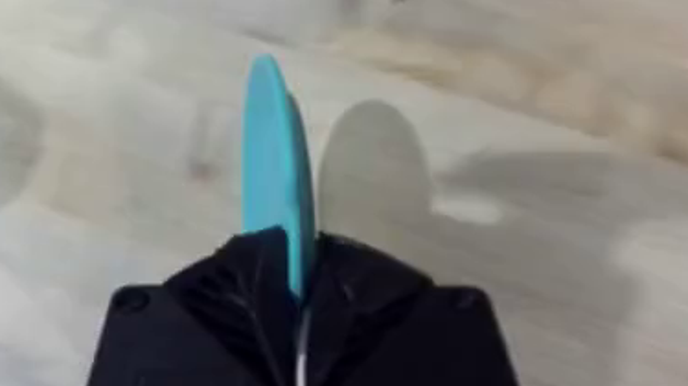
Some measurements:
The point at column 319, row 144 — depth?
(A) 383 mm
(B) 267 mm
Answer:
A
How far is the point at column 587, row 8 from where the picture was taken?
(A) 364 mm
(B) 883 mm
(C) 567 mm
Answer:
A
The point at column 620, row 221 — depth?
(A) 363 mm
(B) 168 mm
Answer:
A
How far off is the point at column 335, row 214 from whoever took this picture?
(A) 382 mm
(B) 675 mm
Answer:
A
I want to know how far the point at column 326, row 173 is from the camera.
(A) 2901 mm
(B) 752 mm
(C) 1477 mm
(D) 383 mm
Answer:
D
does the camera sit more than 600 mm from the point at column 217, row 85
(A) No
(B) Yes
Answer:
A
